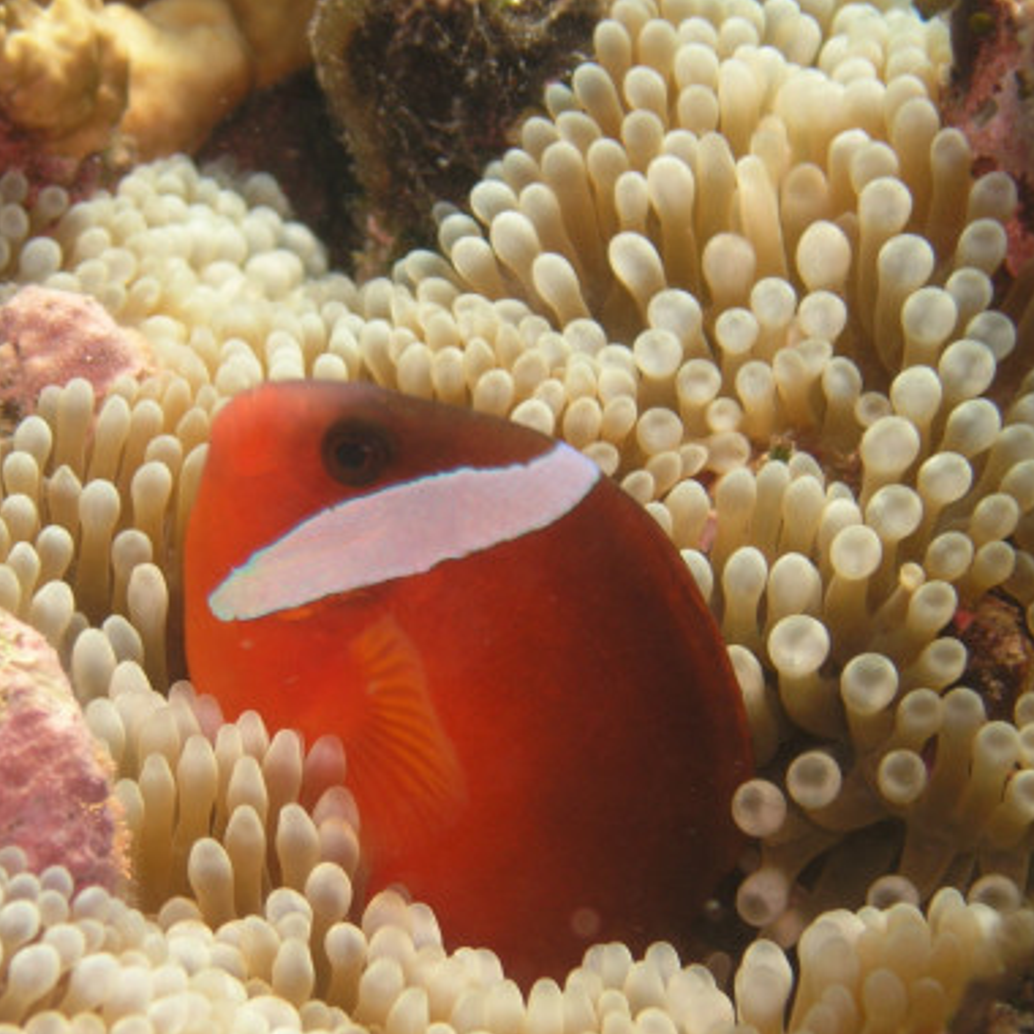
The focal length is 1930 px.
teleop here, will the anemone fish body fit between the pads at 0.093 m open? Answer: yes
